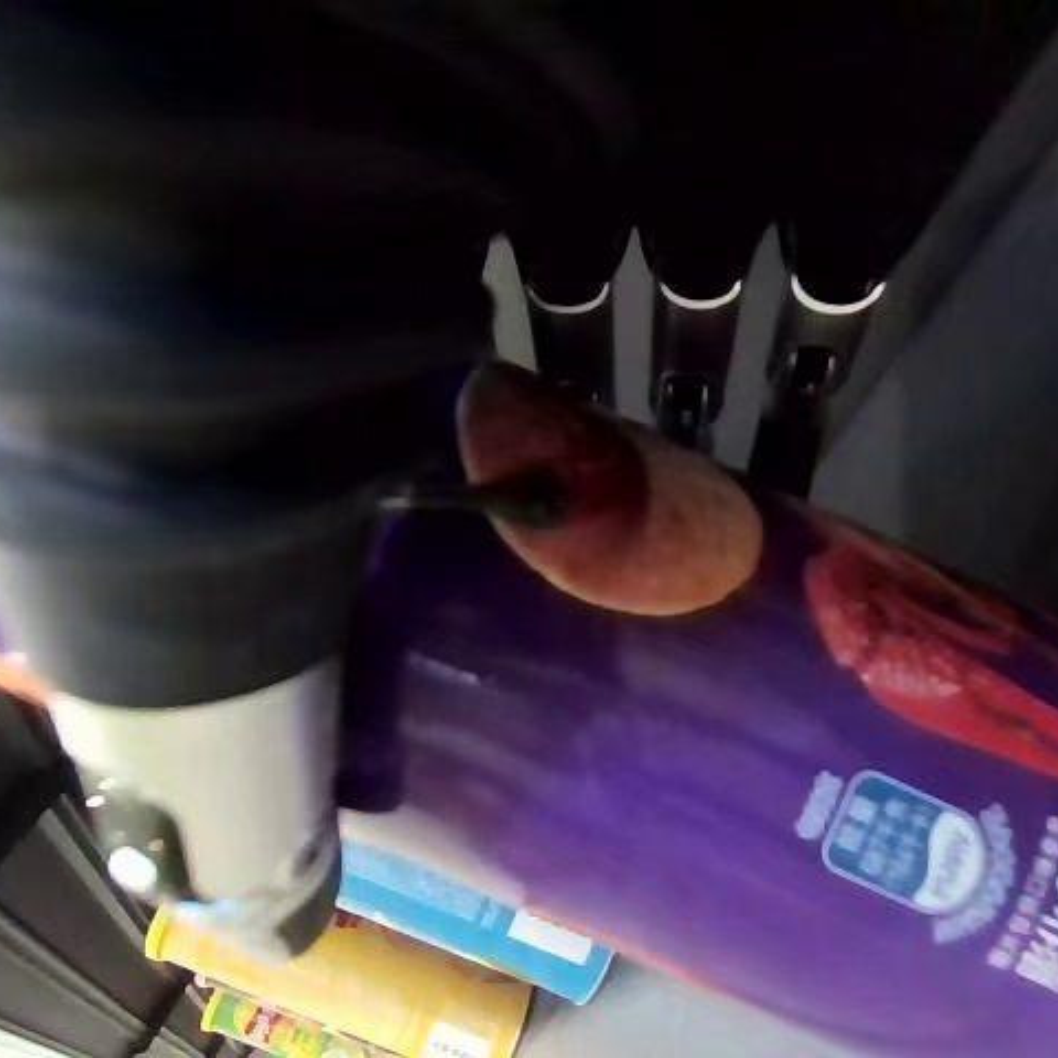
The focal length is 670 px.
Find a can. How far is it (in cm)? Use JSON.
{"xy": [834, 783], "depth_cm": 7.8}
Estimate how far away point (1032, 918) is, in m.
0.078
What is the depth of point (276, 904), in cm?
8.1
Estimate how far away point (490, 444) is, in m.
0.085
